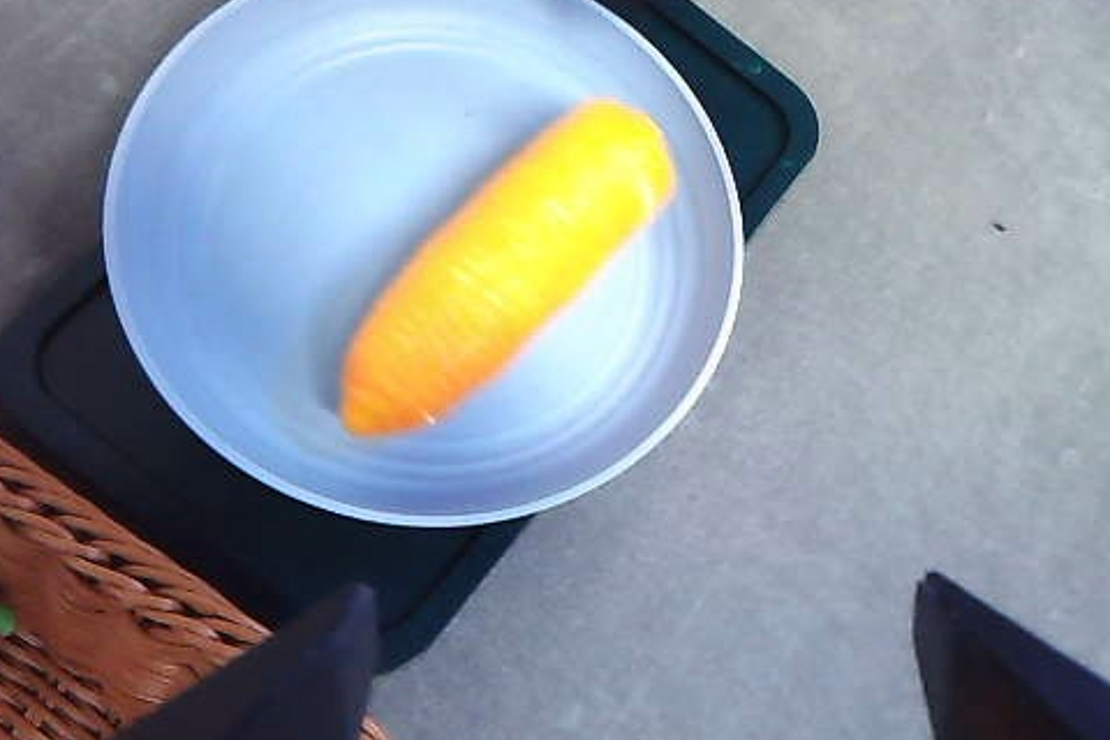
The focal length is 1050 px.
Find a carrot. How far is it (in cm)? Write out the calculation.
Position in the image: (526, 243)
Endpoints: (346, 423), (651, 118)
Apparent size = sqrt((651 - 346)^2 + (423 - 118)^2) = 431 px
True size ≈ 14.7 cm
Distance from the camera = focal length * true size / apparent size = 1050 * 14.7 / 431 = 35.8 cm
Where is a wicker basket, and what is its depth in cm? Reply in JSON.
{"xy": [126, 630], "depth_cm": 27.8}
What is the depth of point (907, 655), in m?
0.37
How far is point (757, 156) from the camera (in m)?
0.41
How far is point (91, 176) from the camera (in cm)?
35.9
